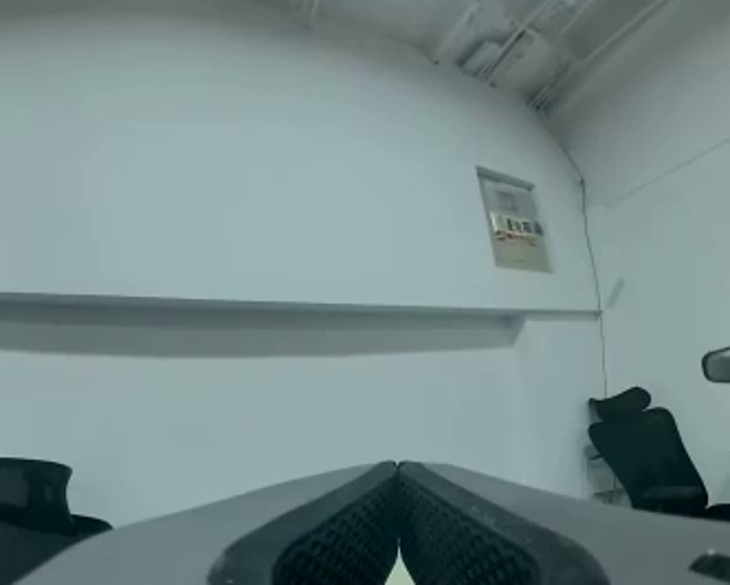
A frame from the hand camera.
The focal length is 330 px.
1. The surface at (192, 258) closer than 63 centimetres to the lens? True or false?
False
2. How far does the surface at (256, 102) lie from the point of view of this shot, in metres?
1.223 metres
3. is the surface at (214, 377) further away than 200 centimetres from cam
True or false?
False
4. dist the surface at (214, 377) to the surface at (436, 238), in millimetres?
980 millimetres
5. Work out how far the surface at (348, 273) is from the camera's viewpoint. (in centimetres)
113.9 centimetres
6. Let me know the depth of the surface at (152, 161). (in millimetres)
1007 millimetres
